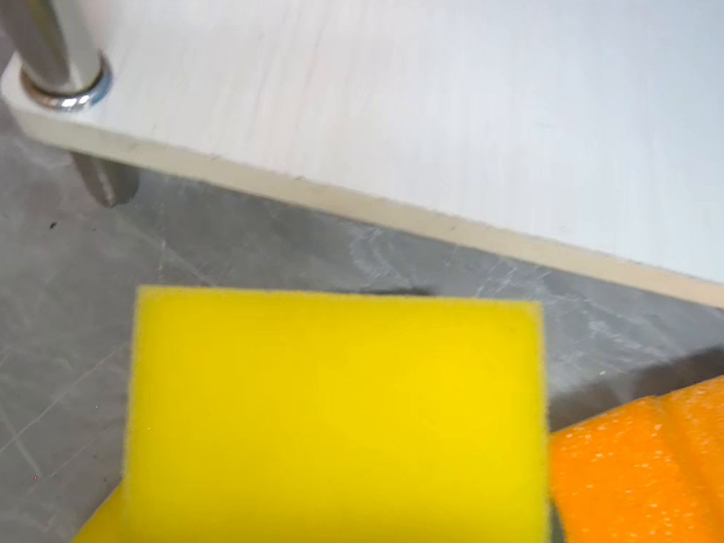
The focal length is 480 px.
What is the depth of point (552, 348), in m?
0.244
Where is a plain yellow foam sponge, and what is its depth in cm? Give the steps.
Position in the image: (336, 507)
Opposite edges: (120, 518), (547, 518)
Size in pixels = 547 - 120 = 427 px
Real size ≈ 6.8 cm
Distance = focal length * real size / size in pixels = 480 * 6.8 / 427 = 7.6 cm
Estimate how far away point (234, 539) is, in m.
0.073
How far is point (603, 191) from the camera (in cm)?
19.8
